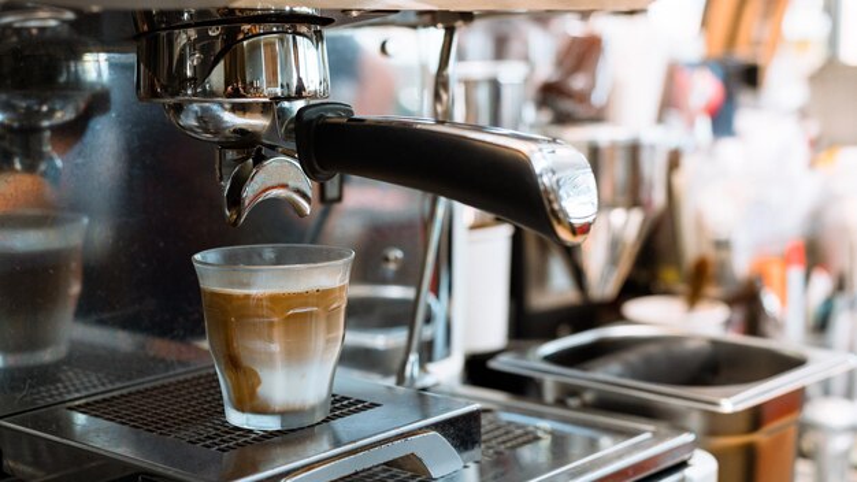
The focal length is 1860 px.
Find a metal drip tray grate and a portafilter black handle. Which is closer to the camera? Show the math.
Metal drip tray grate: at (193, 414), depth ≈ 86.3 cm
Portafilter black handle: at (456, 166), depth ≈ 75.6 cm
Comparison: 75.6 < 86.3
Closer to the camera: portafilter black handle
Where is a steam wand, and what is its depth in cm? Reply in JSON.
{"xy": [437, 219], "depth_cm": 102.5}
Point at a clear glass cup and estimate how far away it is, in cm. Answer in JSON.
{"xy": [275, 329], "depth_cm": 81.4}
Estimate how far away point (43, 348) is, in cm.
89.8
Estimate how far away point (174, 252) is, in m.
0.958
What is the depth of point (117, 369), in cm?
93.1
